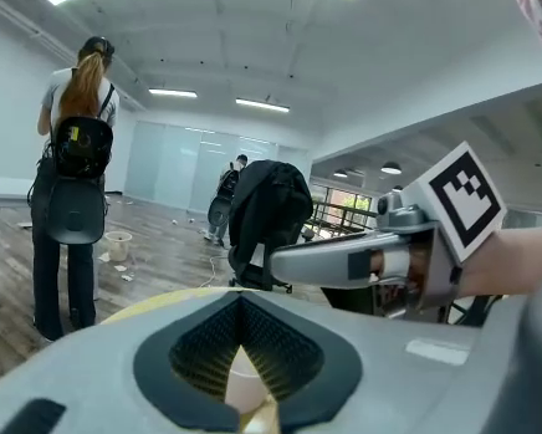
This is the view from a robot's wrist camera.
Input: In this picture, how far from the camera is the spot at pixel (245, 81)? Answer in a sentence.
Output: Seen from the camera, the spot at pixel (245, 81) lies at a depth of 3.93 meters.
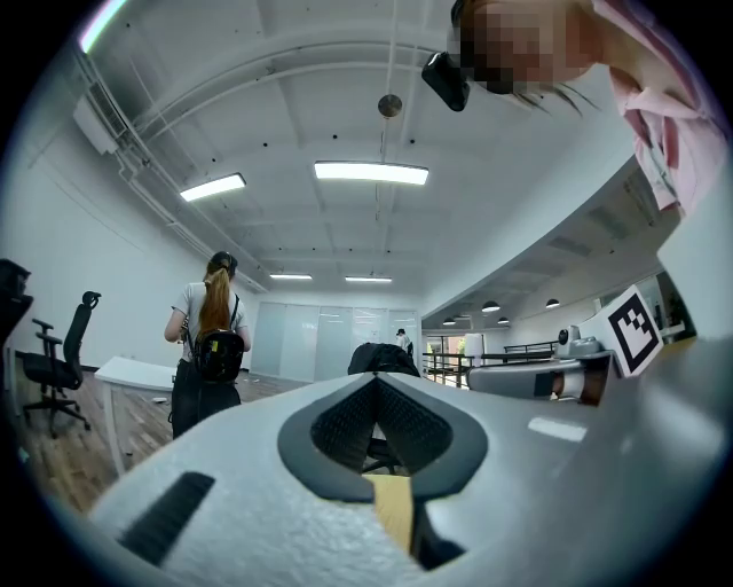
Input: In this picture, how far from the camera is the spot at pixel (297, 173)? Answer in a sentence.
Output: Seen from the camera, the spot at pixel (297, 173) lies at a depth of 2.37 meters.
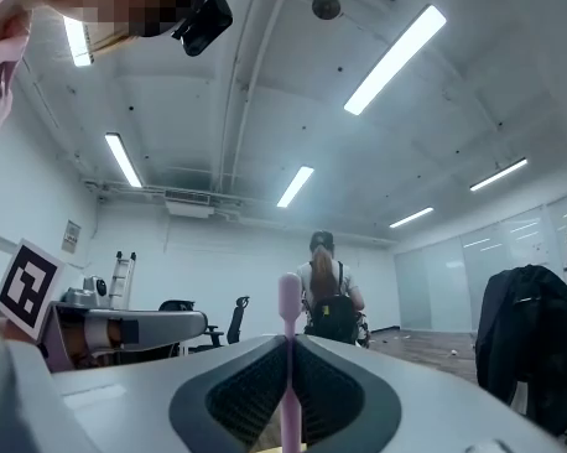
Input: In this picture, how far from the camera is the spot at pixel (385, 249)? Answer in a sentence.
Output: Seen from the camera, the spot at pixel (385, 249) lies at a depth of 5.29 meters.
